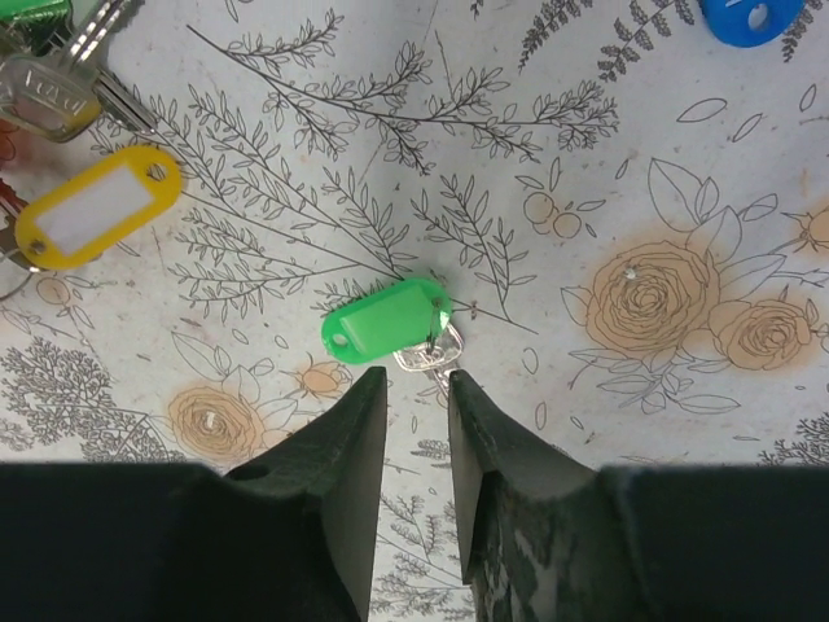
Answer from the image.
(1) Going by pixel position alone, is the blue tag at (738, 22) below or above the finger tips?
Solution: Above.
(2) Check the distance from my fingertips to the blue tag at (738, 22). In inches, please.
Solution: 4.8 inches.
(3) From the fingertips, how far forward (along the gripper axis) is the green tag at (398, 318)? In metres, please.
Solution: 0.025 metres.
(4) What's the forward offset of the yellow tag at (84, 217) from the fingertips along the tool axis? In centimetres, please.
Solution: 3.5 centimetres.
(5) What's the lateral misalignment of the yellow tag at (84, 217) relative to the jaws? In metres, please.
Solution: Left 0.097 metres.
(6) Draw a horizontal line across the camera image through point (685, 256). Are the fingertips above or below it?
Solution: Below.
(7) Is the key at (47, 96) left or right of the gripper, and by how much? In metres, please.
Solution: Left 0.109 metres.
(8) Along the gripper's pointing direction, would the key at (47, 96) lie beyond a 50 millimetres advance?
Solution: Yes.
